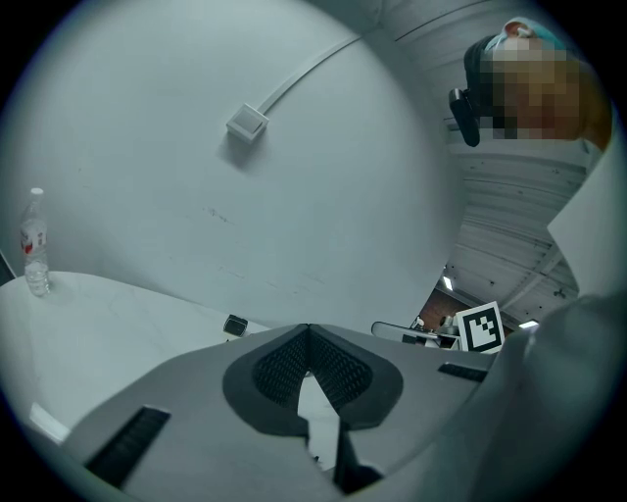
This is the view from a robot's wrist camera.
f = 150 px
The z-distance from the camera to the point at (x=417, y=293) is 114.4 cm.
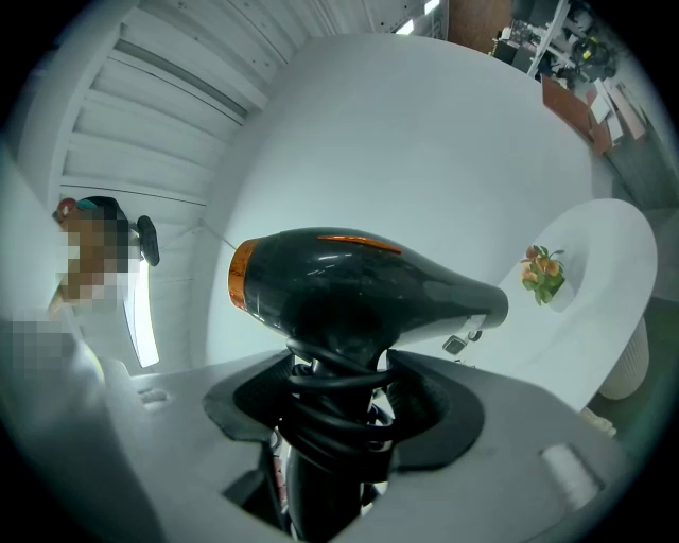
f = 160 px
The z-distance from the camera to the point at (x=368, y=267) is 9.0 cm.
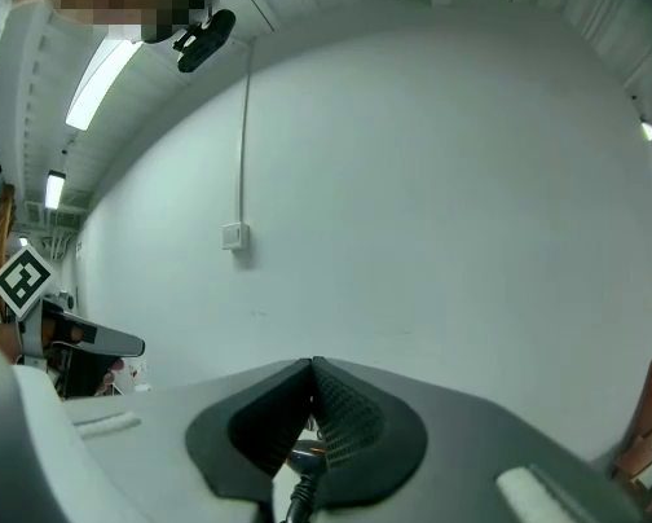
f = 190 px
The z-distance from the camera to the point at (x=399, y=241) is 49.6 cm.
